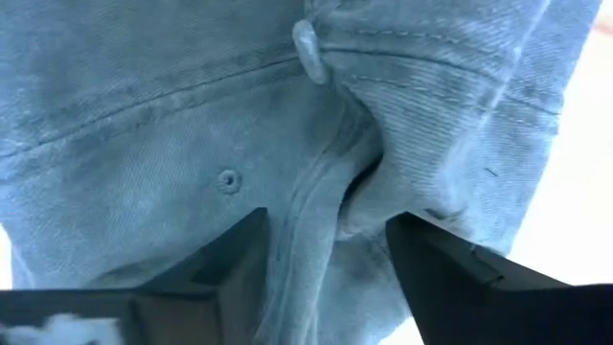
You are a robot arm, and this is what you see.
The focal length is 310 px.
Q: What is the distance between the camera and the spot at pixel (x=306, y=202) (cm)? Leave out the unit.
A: 10
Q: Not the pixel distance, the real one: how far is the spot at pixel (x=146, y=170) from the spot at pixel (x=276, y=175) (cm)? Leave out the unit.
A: 4
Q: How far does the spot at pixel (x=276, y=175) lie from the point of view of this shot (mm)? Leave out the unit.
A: 107
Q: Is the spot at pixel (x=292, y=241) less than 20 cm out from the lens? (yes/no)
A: Yes.
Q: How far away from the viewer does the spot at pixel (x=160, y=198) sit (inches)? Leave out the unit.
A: 4
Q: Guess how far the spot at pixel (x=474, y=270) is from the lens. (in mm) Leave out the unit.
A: 64
